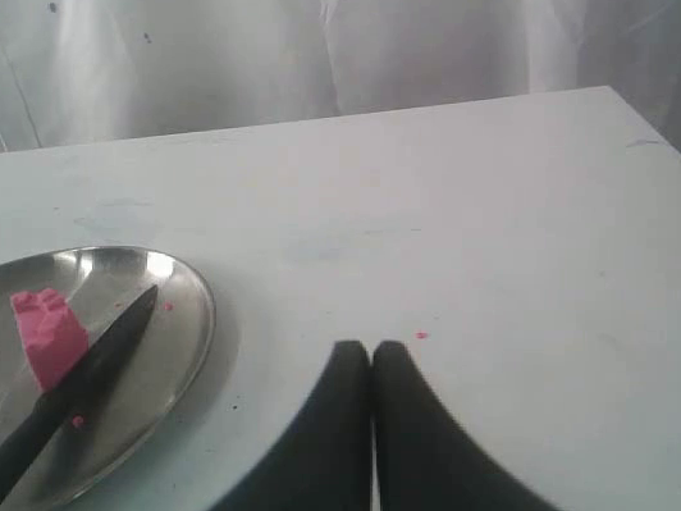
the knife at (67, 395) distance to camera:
37.5cm
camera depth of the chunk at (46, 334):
39.0cm
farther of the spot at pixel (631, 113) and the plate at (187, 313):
The spot at pixel (631, 113)
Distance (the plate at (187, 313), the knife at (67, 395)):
9.0cm
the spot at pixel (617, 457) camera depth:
31.0cm
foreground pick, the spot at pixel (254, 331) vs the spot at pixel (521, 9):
The spot at pixel (254, 331)
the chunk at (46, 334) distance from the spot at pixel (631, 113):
59.0cm
